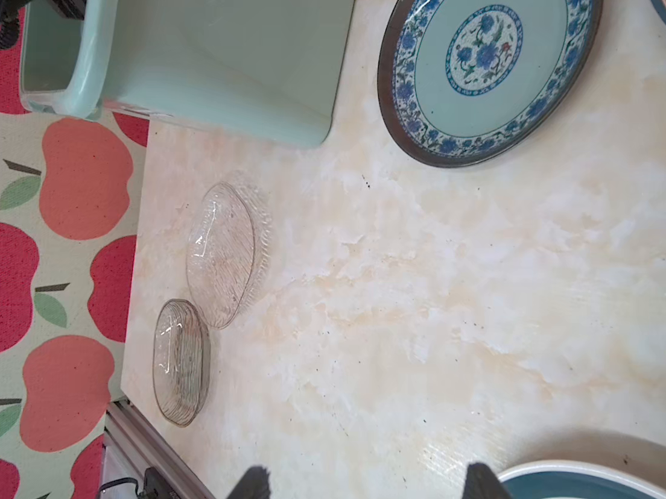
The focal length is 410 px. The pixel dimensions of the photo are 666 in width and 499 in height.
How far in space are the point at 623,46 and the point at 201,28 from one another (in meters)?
0.25

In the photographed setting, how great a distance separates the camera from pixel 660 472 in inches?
7.13

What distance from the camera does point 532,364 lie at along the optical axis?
0.23m

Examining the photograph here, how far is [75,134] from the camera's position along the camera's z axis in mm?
703

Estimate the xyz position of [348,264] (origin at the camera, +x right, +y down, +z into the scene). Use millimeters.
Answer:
(15, 12, 342)

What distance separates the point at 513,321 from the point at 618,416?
68mm

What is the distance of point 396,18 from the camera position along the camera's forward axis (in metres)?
0.30

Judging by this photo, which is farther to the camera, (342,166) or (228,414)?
(228,414)

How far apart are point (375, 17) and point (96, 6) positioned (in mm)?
207

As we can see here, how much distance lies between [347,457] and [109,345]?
0.60 m

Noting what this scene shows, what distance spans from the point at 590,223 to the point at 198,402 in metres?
0.45

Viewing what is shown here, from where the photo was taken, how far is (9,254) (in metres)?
0.66

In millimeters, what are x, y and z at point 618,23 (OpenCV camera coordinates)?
(154, -114, 207)

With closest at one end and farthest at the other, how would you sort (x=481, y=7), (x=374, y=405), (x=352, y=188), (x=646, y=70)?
1. (x=646, y=70)
2. (x=481, y=7)
3. (x=374, y=405)
4. (x=352, y=188)

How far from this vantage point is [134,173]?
0.77 metres

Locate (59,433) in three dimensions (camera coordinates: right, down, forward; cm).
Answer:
(-46.3, 29.6, 72.9)

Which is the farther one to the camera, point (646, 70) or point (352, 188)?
point (352, 188)

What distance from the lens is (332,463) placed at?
341 mm

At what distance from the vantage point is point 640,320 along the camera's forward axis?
0.19m

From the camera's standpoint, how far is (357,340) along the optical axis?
0.33m

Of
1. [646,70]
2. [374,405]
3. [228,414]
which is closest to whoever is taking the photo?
[646,70]

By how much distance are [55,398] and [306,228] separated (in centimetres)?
60.6

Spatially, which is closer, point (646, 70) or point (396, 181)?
point (646, 70)
